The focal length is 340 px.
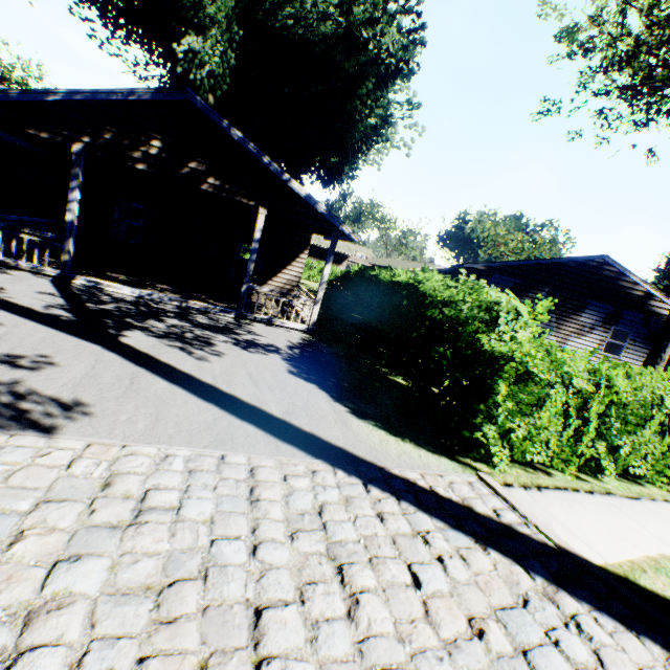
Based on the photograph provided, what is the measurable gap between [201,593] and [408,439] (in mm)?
4230

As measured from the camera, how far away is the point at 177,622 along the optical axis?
7.20 feet

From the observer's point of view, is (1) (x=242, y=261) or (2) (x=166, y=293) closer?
(2) (x=166, y=293)

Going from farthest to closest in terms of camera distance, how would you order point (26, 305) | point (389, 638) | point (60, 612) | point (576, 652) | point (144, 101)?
1. point (144, 101)
2. point (26, 305)
3. point (576, 652)
4. point (389, 638)
5. point (60, 612)

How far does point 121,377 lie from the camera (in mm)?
5242

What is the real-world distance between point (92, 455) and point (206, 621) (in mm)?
2170

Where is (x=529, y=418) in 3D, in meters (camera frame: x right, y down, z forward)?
(3.40, 1.46, 5.86)

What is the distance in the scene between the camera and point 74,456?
3396 mm

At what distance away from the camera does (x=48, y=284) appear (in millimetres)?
8891

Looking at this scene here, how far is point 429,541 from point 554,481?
3.52 meters

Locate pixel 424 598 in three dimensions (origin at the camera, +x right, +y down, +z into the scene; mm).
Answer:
(774, 2276, 2896)

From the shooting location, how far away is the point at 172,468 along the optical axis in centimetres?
362

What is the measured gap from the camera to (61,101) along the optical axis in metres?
8.31

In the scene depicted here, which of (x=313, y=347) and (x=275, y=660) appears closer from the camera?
(x=275, y=660)

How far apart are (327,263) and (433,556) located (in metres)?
9.45

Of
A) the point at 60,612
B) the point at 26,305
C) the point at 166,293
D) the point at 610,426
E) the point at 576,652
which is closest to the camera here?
the point at 60,612

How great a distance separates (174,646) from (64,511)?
1.50 meters

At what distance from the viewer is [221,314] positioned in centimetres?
1073

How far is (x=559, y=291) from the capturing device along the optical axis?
1789 cm

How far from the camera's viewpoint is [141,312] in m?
8.80

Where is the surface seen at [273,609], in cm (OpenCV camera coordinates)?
(-45, 200, 244)

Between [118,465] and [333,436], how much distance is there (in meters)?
2.91
